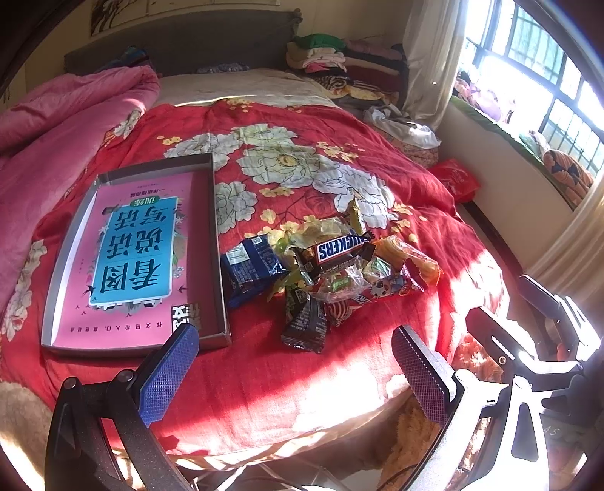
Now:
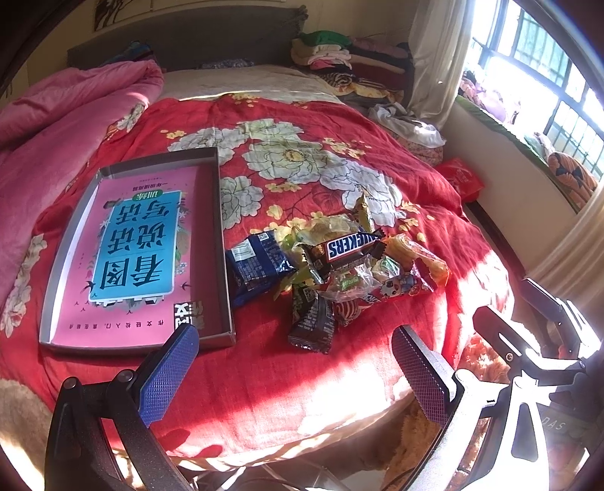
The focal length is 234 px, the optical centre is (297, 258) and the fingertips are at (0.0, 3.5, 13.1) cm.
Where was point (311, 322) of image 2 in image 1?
[303, 322]
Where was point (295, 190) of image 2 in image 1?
[288, 194]
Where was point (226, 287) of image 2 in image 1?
[221, 290]
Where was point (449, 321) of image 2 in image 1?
[441, 321]
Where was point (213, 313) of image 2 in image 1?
[209, 315]
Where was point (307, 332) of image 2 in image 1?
[300, 333]
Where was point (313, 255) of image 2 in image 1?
[304, 258]
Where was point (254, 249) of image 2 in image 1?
[248, 252]
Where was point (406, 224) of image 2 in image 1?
[398, 226]
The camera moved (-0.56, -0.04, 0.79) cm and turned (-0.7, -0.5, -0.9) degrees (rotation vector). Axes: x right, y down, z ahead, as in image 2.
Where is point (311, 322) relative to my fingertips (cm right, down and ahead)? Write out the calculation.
In image 1: (303, 322)
Lens distortion: small
Corrected for the turn = (303, 322) rotated by (0.7, 0.5, 0.9) degrees = (304, 319)
Parallax in x = 304 - 311 = -7 px, too small to triangulate
Depth ≈ 19.5 cm
Right of the camera = (x - centre x) * depth / focal length = (311 - 297) * 19.5 / 234 = 1.2 cm
Down from the camera = (y - centre y) * depth / focal length = (322 - 258) * 19.5 / 234 = 5.3 cm
Offset = (right, down, depth) - fingertips = (1.2, 5.3, 19.5) - (0.0, 3.5, 13.1) = (1.2, 1.8, 6.4) cm
Between the fingers? no
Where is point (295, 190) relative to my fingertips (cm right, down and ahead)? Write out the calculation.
In image 1: (288, 194)
Lens distortion: small
Corrected for the turn = (288, 194) rotated by (0.7, 0.5, 0.9) degrees = (291, 191)
Parallax in x = 291 - 295 = -4 px, too small to triangulate
Depth ≈ 31.3 cm
Right of the camera ≈ -0.3 cm
Down from the camera ≈ -9.4 cm
Offset = (right, down, depth) - fingertips = (-0.3, -9.4, 31.3) - (0.0, 3.5, 13.1) = (-0.3, -12.9, 18.2) cm
Between the fingers? no
